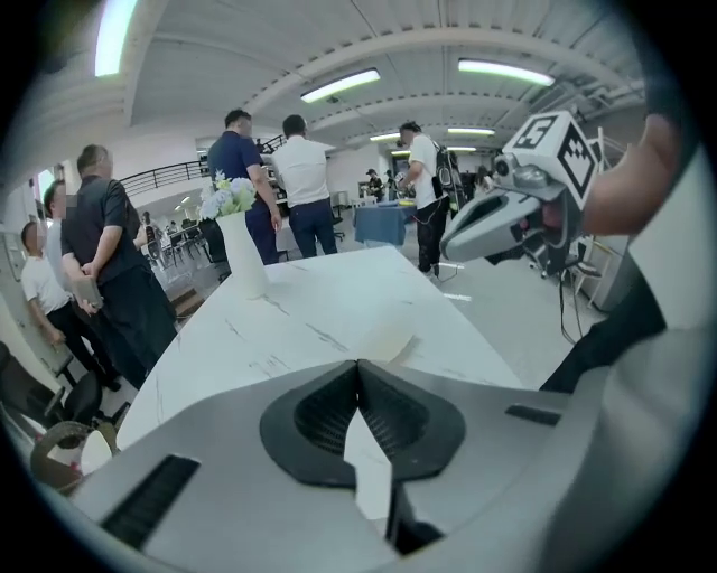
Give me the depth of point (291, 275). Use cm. 55.4
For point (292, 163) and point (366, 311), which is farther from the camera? point (292, 163)
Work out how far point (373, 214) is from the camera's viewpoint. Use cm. 173.7
